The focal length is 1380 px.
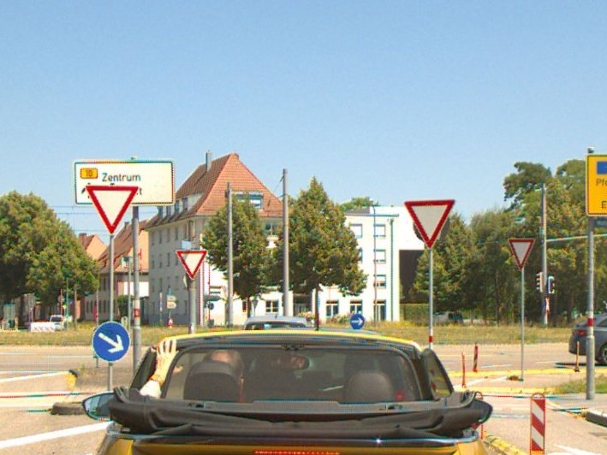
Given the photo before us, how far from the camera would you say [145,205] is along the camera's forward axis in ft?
83.9

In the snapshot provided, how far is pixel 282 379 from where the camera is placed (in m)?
5.68

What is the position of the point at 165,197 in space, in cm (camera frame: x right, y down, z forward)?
(-255, -53, 2564)

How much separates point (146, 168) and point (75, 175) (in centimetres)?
129

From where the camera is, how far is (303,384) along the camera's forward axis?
18.7 feet

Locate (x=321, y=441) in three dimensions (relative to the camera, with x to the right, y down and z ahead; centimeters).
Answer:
(6, 64, 434)

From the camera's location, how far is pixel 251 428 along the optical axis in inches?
181

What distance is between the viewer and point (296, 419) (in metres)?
4.73

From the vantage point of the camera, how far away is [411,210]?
21.7 meters

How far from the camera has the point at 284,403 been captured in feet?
18.6

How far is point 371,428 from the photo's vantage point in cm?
471

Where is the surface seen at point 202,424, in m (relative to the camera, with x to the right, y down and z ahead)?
(-0.35, 0.64, 4.71)

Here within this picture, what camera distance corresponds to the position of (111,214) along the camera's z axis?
21283 millimetres
